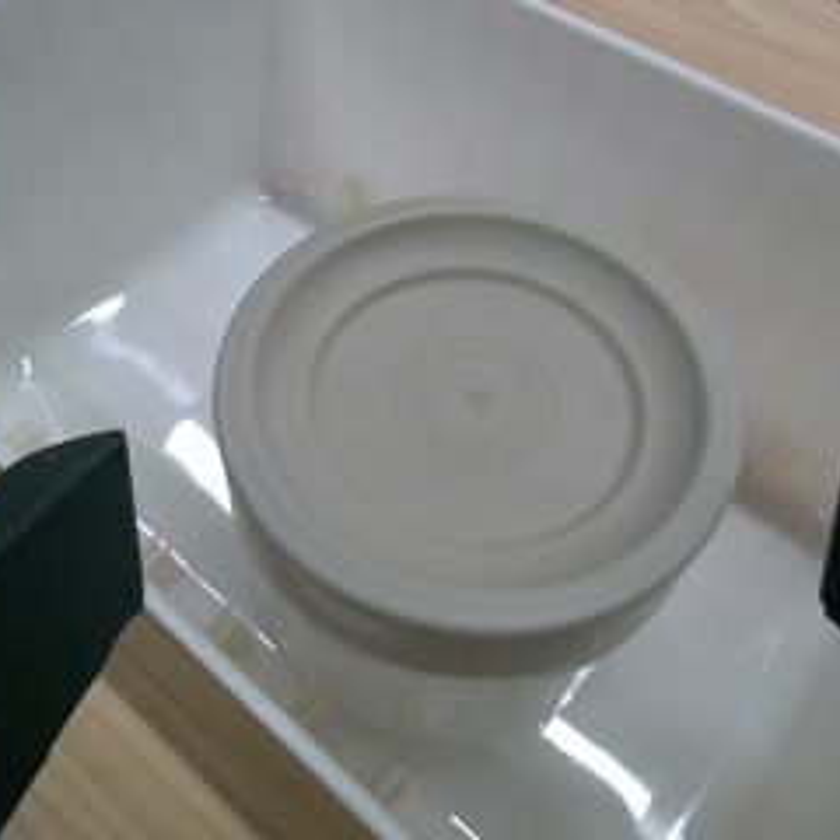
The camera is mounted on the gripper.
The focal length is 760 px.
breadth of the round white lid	75 millimeters
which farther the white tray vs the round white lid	The white tray
